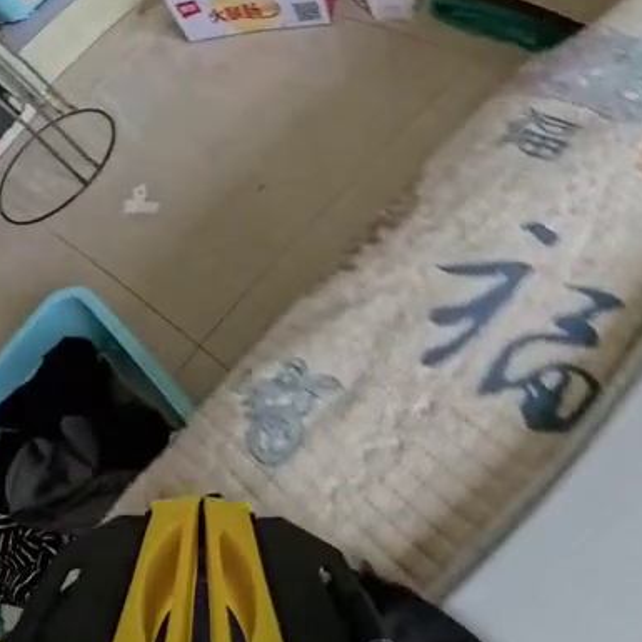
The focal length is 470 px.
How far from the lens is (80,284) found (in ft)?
3.220

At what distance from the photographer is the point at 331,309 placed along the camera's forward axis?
313 millimetres

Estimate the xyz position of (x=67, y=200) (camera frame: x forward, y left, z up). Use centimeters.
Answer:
(109.8, 59.4, 34.0)

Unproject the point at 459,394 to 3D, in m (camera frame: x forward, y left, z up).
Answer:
(0.262, -0.077, -0.036)

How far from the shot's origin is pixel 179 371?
857 mm

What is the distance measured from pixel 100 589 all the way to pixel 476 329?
0.818ft

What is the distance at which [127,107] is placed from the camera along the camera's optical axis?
1192mm

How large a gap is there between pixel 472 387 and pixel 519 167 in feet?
0.536

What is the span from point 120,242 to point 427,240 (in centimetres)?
85.5

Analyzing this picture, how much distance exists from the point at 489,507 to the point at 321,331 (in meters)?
0.144

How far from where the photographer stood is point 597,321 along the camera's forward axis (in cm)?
26.6

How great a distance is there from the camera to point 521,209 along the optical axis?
30.7cm

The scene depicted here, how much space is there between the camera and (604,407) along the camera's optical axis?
0.238 m

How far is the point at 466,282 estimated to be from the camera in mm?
293

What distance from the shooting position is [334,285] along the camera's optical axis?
1.064 feet

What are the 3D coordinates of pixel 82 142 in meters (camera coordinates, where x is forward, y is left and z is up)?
(1.178, 0.584, 0.522)

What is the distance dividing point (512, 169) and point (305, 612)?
1.065 ft
